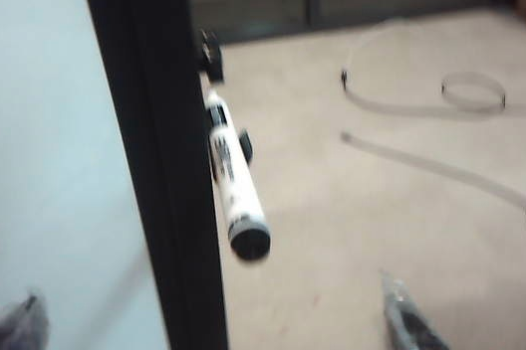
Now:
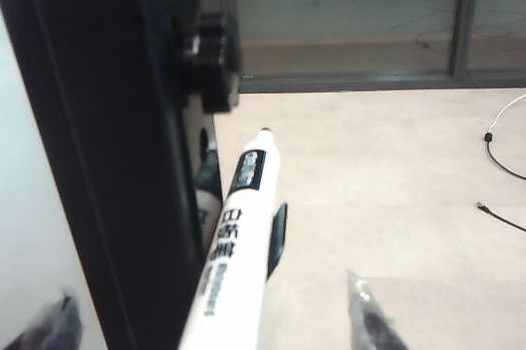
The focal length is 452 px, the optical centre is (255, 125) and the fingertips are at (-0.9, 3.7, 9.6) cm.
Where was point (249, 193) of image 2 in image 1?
[223, 128]
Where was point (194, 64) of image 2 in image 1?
[208, 58]
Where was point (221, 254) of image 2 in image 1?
[225, 160]
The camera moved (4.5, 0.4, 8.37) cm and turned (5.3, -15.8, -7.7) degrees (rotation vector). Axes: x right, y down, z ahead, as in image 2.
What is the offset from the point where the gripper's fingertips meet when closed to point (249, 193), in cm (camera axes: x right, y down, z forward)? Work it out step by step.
Same point in image 1: (223, 128)
Lens distortion: small
Without the rotation = (223, 128) rotated by (-5.3, 15.8, 7.7) degrees = (346, 175)
Parallax in x = 346 - 249 = 97 px
Pixels from centre = 346 - 255 = 91 px
Depth = (focal length * move right - pixels from centre * move ahead) / parallax = (452 * 4.5 - 91 * 8.37) / 97 = (2034 - 761.67) / 97 = 1272.33 / 97 = 13.1 cm
Right of the camera = (x - centre x) * depth / focal length = (249 - 255) * 13.1 / 452 = -0.2 cm
Down from the camera = (y - centre y) * depth / focal length = (193 - 125) * 13.1 / 452 = 2.0 cm
Offset = (right, down, depth) - fingertips = (-0.2, 2.0, 13.1) - (-0.9, 3.7, 9.6) = (0.7, -1.7, 3.5) cm
If I closed now, would that point be between the fingertips? no
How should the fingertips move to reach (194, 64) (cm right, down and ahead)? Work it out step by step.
Same point in image 1: (208, 58)
Lens distortion: small
Without the rotation = (208, 58) rotated by (-5.3, 15.8, 7.7) degrees = (340, 103)
Parallax in x = 340 - 194 = 146 px
Pixels from centre = 340 - 255 = 85 px
Depth = (focal length * move right - pixels from centre * move ahead) / parallax = (452 * 4.5 - 85 * 8.37) / 146 = (2034 - 711.45) / 146 = 1322.55 / 146 = 9.1 cm
Right of the camera = (x - centre x) * depth / focal length = (194 - 255) * 9.1 / 452 = -1.2 cm
Down from the camera = (y - centre y) * depth / focal length = (64 - 125) * 9.1 / 452 = -1.2 cm
Offset = (right, down, depth) - fingertips = (-1.2, -1.2, 9.1) - (-0.9, 3.7, 9.6) = (-0.3, -4.9, -0.5) cm
If I closed now, would that point be between the fingertips? no
